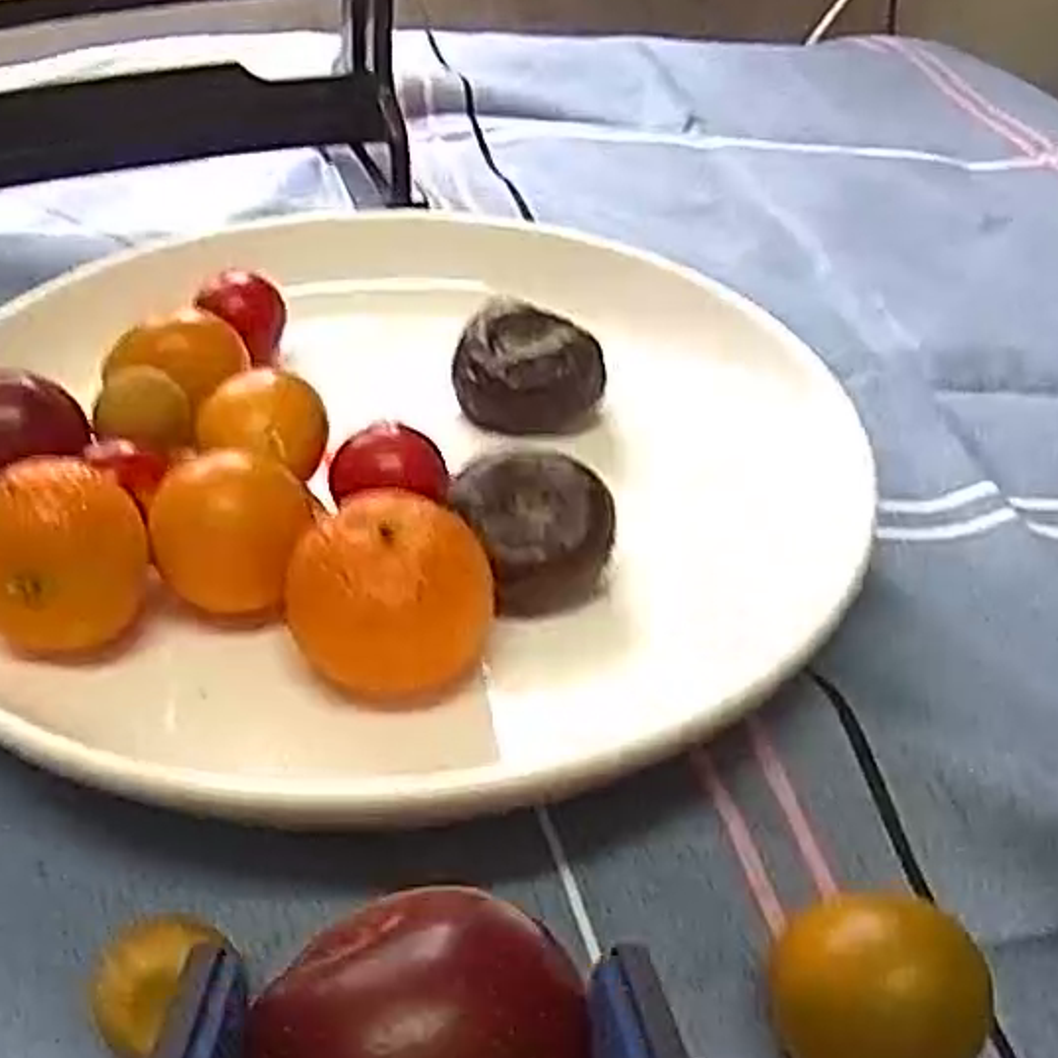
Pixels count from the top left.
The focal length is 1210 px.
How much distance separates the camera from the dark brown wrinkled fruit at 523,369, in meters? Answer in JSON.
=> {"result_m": 0.326}
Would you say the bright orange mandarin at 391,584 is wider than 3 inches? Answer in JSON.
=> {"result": false}
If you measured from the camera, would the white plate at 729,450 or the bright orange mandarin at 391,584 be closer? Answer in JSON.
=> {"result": "bright orange mandarin"}
